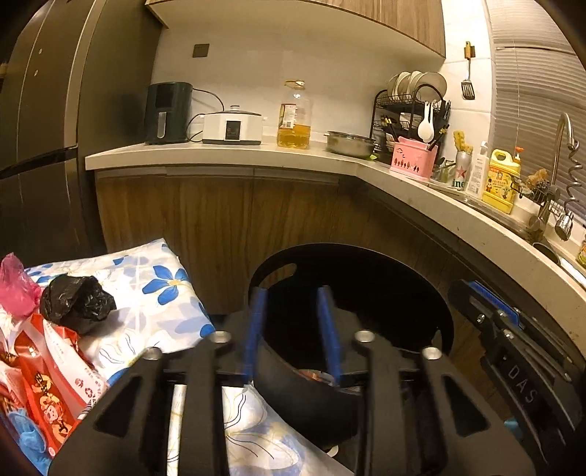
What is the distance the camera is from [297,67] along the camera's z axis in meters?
0.994

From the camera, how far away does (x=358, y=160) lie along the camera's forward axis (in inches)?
35.95

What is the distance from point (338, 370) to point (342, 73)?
1437mm

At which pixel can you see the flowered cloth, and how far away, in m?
(158, 293), 0.290 m

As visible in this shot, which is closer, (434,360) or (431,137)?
(434,360)

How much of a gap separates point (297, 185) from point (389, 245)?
0.358m

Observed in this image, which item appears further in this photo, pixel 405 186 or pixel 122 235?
pixel 122 235

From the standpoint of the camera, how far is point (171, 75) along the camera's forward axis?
87.0 centimetres

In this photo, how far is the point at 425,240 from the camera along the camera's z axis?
443mm

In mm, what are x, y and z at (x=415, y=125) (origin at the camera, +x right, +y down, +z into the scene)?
(576, -530, 833)

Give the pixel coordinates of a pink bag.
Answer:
[17, 289]

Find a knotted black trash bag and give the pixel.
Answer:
(77, 308)

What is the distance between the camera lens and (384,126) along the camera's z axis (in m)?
1.119

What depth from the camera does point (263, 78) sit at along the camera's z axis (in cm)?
99.6

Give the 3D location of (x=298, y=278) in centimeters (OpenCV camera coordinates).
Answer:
(1.0, 5.5, 31.8)

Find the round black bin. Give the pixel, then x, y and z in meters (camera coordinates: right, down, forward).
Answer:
[365, 253], at (0.106, 0.020, 0.312)

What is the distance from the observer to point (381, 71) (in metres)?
1.046

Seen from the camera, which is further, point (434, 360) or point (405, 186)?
point (405, 186)

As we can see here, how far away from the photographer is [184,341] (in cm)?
22.4

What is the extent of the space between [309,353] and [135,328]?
0.265 m

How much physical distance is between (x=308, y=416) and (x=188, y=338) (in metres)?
0.161
